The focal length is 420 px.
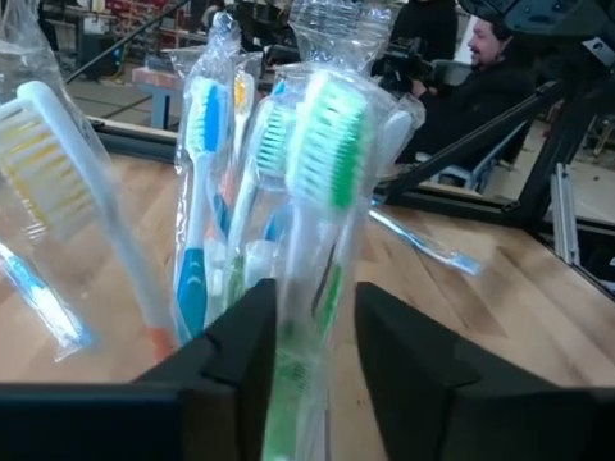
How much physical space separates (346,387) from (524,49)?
0.29 metres

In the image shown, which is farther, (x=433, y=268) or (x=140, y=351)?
(x=433, y=268)

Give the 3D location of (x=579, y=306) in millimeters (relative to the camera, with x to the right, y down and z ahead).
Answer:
(290, 82, 460)

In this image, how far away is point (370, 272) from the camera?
1.403ft

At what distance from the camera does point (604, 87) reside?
35.2 cm

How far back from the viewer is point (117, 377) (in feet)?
0.78

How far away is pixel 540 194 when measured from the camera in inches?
25.29

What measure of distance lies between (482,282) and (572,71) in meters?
0.22

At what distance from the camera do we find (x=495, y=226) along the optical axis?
0.66 meters

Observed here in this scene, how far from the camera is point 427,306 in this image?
0.39 m

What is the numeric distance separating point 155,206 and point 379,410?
420 mm

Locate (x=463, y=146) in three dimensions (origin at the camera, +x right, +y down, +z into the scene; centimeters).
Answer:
(22.2, -12.1, 61.2)

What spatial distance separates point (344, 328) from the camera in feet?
1.09

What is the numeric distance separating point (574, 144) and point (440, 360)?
2.182ft

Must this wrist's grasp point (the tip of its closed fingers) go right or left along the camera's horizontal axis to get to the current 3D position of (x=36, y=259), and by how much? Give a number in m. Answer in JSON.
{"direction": "left", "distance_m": 0.221}

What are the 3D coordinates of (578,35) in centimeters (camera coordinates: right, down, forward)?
(21.1, -15.3, 33.9)

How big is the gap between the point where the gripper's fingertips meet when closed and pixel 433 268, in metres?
0.38

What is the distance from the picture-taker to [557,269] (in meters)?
0.54

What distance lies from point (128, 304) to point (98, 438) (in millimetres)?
290

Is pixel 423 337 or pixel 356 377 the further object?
pixel 356 377

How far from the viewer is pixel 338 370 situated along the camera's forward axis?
0.940ft

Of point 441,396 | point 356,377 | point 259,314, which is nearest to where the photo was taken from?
point 441,396

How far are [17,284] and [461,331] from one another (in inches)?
14.00

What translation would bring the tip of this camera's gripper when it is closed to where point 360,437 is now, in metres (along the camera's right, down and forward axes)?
(0.028, 0.099, 0.130)

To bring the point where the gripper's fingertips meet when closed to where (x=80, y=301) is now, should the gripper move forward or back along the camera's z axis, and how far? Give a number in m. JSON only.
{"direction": "forward", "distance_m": 0.179}

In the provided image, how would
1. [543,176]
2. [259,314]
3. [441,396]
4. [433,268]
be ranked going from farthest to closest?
[543,176]
[433,268]
[259,314]
[441,396]

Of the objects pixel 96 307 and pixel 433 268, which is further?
pixel 433 268
